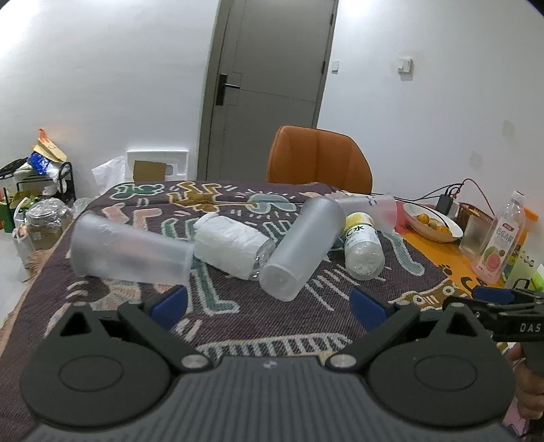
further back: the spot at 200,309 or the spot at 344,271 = the spot at 344,271
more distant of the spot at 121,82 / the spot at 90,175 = the spot at 90,175
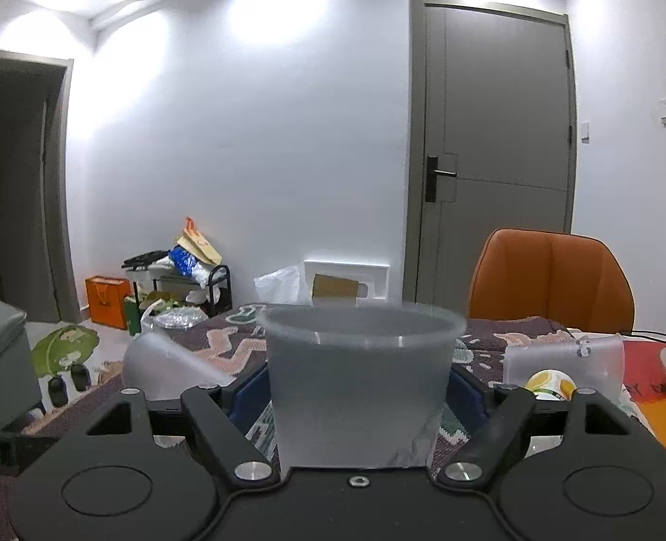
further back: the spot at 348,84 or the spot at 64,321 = the spot at 64,321
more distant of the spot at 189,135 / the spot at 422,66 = the spot at 189,135
